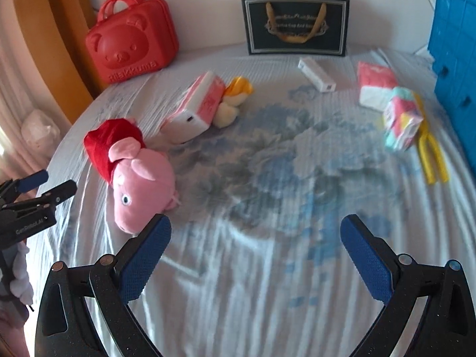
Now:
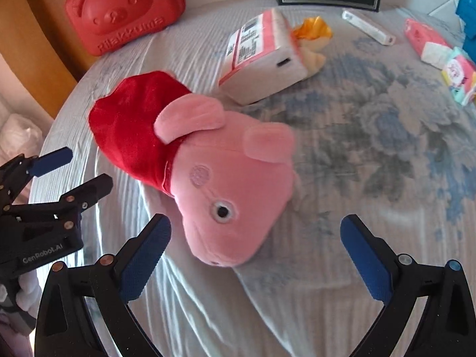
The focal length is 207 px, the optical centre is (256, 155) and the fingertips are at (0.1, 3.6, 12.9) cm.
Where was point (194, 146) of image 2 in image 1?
[121, 166]
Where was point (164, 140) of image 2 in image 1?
[111, 160]
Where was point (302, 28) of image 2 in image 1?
[229, 86]
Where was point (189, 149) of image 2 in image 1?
[119, 167]
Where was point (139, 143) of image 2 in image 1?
[102, 160]
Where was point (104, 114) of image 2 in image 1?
[90, 140]
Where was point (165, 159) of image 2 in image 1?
[111, 170]
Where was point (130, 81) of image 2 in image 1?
[106, 123]
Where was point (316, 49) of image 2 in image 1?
[234, 103]
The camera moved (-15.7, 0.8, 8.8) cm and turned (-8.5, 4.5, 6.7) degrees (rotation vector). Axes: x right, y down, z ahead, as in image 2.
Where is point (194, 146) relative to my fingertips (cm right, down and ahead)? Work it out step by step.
In image 1: (121, 166)
Lens distortion: too large to triangulate
Depth ≈ 13.2 cm
Right of the camera = (x - centre x) × depth / focal length = (194 - 256) × 13.2 / 207 = -4.0 cm
Down from the camera = (y - centre y) × depth / focal length = (146 - 155) × 13.2 / 207 = -0.6 cm
From the fingertips = (right, down, depth) - fingertips = (-4.0, -0.6, 13.2) - (0.1, 3.6, 12.9) = (-4.1, -4.2, 0.3) cm
Between the fingers? no
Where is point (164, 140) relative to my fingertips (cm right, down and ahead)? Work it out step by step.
In image 1: (111, 160)
Lens distortion: too large to triangulate
Depth ≈ 13.1 cm
Right of the camera ≈ -6.2 cm
Down from the camera ≈ -1.0 cm
From the fingertips = (right, down, depth) - fingertips = (-6.2, -1.0, 13.1) - (0.1, 3.6, 12.9) = (-6.3, -4.6, 0.2) cm
Between the fingers? no
